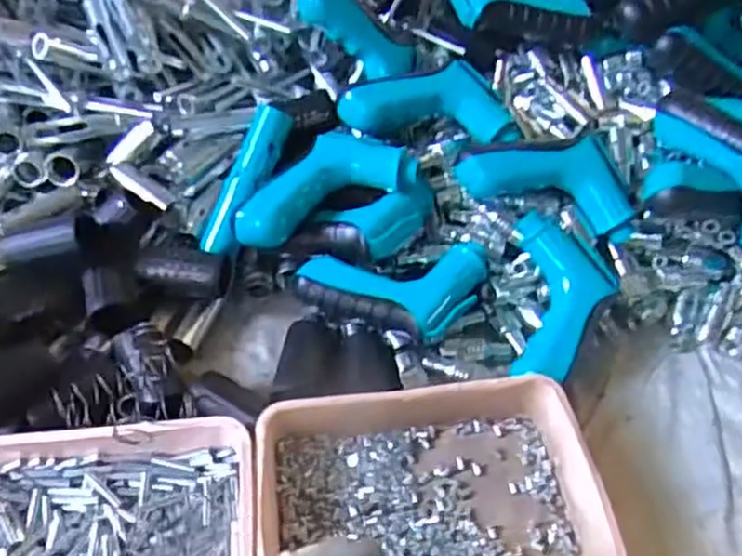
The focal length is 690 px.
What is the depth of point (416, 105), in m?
0.532
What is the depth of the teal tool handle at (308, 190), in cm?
50.9
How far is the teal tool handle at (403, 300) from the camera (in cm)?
49.8
